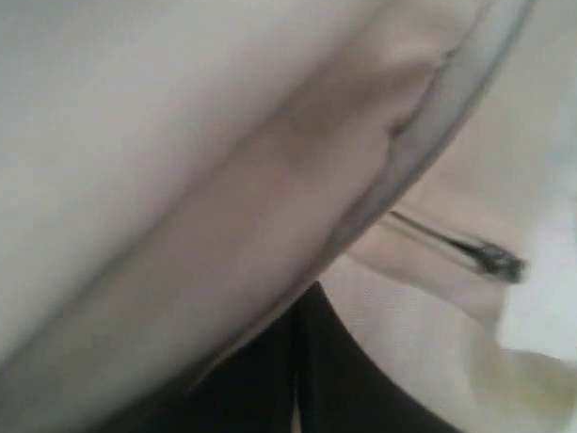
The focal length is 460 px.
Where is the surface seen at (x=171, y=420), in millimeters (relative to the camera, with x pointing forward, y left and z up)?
(64, 15, -27)

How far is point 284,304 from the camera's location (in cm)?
10.2

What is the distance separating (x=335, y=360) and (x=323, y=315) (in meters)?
0.02

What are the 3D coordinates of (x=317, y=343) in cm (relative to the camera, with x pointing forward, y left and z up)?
(8.7, -0.5, -2.3)

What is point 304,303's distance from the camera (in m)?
0.10

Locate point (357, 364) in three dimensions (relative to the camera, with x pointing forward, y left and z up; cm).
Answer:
(8.0, -1.2, -2.5)

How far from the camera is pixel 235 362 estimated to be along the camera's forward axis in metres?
0.08

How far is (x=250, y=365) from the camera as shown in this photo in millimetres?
79

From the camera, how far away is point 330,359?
8.2cm

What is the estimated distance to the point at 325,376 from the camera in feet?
0.25

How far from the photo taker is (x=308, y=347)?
0.09 metres

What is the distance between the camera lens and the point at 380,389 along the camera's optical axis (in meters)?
0.07

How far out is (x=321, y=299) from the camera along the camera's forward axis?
104 millimetres
